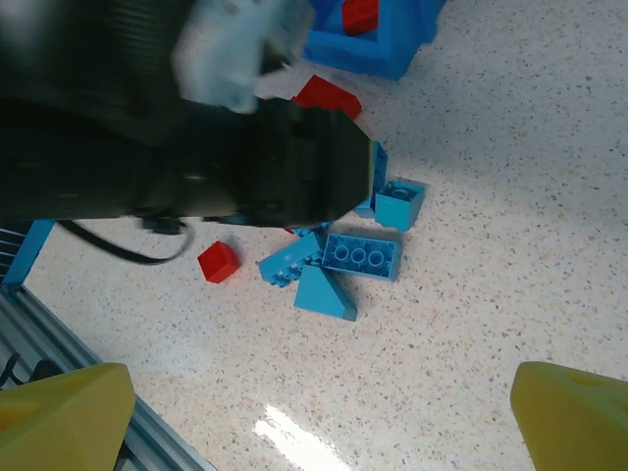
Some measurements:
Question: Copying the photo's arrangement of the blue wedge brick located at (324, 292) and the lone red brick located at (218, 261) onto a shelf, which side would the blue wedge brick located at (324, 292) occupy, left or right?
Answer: right

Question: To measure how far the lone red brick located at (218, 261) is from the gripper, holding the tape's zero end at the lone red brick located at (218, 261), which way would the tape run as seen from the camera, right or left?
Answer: right

